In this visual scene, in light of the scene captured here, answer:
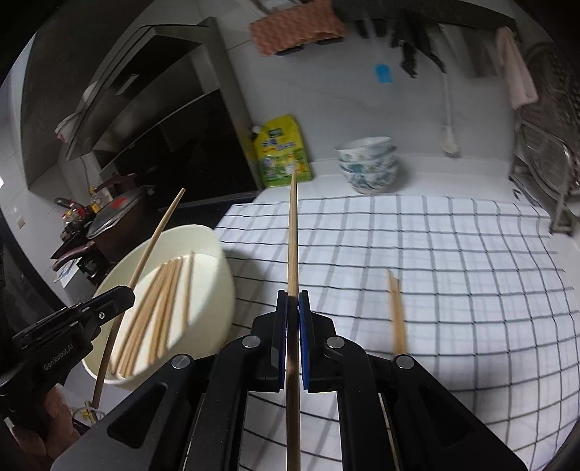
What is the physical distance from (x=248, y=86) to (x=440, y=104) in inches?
17.95

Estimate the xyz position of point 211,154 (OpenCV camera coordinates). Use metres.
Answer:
(-0.212, -0.245, 0.524)

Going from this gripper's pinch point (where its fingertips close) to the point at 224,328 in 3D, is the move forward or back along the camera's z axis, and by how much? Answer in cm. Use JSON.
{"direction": "forward", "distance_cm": 11.3}

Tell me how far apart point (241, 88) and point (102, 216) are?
45.1 cm

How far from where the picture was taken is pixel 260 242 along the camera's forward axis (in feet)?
1.292

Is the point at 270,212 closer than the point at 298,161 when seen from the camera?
Yes

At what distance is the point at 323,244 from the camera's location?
343 mm

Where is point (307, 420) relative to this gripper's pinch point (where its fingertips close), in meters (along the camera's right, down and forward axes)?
(0.014, 0.124, 0.031)

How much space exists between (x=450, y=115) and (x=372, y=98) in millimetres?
184

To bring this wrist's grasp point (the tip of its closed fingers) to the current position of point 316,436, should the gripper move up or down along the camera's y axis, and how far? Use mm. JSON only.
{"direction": "down", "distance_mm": 134}

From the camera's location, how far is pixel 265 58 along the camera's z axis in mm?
382

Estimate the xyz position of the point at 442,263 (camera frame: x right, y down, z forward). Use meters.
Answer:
(0.201, 0.022, 0.249)

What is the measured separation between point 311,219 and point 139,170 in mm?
691

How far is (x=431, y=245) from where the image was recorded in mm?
277

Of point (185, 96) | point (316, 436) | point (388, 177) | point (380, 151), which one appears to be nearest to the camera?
point (316, 436)

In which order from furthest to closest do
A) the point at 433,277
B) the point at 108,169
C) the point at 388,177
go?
the point at 108,169 > the point at 388,177 > the point at 433,277

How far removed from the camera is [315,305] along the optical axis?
26.4 centimetres

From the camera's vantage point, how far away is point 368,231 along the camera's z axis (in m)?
0.335

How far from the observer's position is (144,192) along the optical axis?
40.1cm

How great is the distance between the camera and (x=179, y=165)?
58.2cm

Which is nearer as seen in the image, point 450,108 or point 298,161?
point 450,108

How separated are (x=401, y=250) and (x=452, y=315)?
0.123m

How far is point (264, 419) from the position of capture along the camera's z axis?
16.9cm

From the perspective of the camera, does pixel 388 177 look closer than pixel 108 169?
Yes

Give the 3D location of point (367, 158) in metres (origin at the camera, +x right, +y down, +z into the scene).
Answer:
(0.132, -0.155, 0.351)

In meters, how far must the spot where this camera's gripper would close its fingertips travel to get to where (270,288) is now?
0.179

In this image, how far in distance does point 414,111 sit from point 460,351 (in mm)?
460
